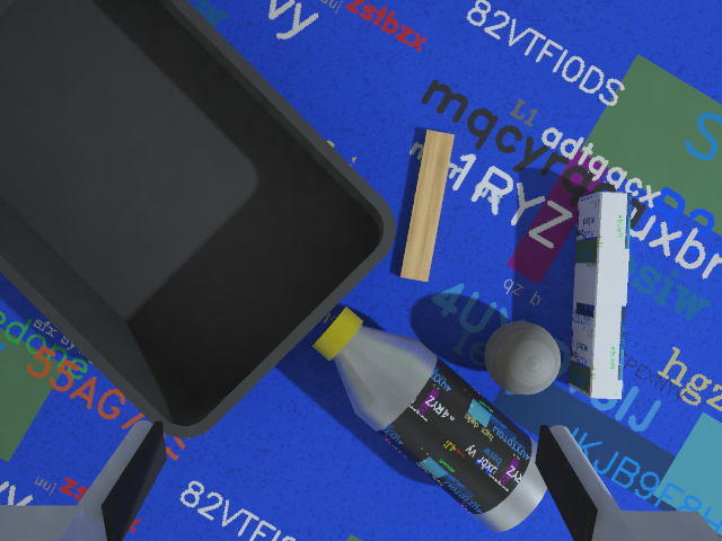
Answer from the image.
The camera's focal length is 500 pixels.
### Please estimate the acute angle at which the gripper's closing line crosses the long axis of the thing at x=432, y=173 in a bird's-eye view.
about 81 degrees

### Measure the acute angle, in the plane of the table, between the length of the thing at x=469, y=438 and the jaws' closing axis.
about 40 degrees

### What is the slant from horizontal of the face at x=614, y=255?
about 0 degrees

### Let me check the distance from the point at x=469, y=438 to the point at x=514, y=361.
about 5 centimeters

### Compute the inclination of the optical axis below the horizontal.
about 89 degrees

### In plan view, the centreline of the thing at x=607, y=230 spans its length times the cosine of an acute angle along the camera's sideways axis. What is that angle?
about 87 degrees

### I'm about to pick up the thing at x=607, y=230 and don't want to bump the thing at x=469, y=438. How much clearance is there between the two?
about 4 centimeters

